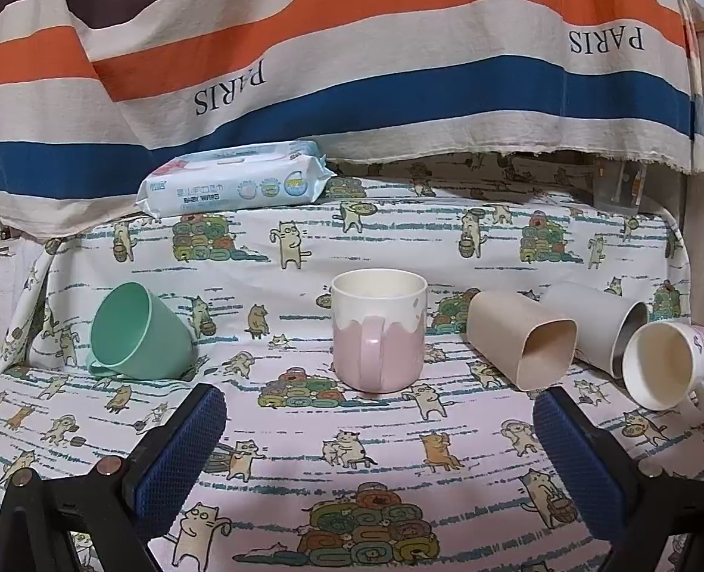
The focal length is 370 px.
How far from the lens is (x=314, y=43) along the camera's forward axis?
36.4cm

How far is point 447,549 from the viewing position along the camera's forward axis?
0.156 m

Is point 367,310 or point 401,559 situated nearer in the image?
point 401,559

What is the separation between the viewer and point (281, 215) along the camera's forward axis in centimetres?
36.7

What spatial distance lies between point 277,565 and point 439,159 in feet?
1.741

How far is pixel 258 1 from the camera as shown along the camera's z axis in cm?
35.7

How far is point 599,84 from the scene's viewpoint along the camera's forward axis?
1.150 ft

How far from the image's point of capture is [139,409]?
0.276 m

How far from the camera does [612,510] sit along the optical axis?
5.2cm

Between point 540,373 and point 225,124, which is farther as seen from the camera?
point 225,124

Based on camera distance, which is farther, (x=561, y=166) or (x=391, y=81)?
(x=561, y=166)

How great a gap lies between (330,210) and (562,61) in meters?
0.348

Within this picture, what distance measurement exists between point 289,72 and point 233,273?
24.7cm

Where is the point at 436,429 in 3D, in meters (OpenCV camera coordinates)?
(0.063, 0.110, 0.259)

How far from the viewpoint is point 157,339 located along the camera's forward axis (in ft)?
1.011

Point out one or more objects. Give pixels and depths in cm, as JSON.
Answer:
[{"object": "cat-print cloth", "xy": [379, 479], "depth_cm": 21.4}]

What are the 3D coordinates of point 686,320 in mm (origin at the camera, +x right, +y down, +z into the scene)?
(538, 60, 406)

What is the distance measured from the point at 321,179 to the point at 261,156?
71mm
